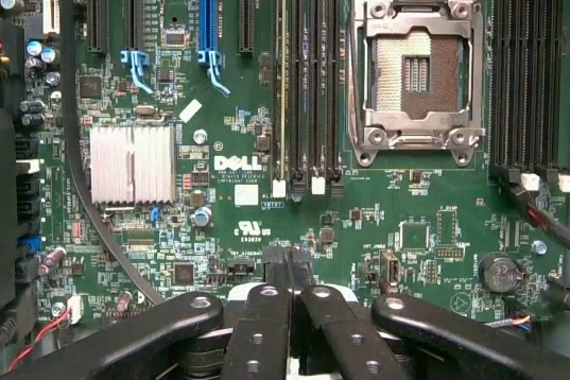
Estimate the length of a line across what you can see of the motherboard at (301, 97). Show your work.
Real size ≈ 30.9 cm
Endpoints: (27, 97), (568, 97)
Size in the image = 568 - 27 = 541 px
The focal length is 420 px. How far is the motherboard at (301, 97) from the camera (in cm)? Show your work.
Depth = focal length × real size / size in the image = 420 × 30.9 / 541 = 24.0 cm
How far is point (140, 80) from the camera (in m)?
0.227
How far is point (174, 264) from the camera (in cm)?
23.8
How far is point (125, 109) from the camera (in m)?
0.235
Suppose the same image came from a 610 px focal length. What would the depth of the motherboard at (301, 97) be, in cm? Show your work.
Depth = focal length × real size / size in the image = 610 × 30.9 / 541 = 34.8 cm
